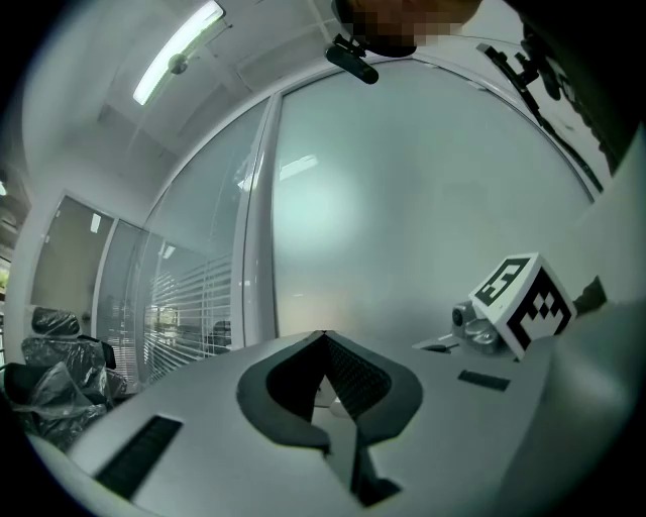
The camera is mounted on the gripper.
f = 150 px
estimated depth of point (282, 198) ... 349 mm
closer: point (260, 333) or point (250, 269) ... point (260, 333)
depth of point (282, 316) ... 261 mm
closest to lens, point (279, 220) or point (285, 329) ... point (285, 329)
point (255, 283) observed depth ... 243 mm
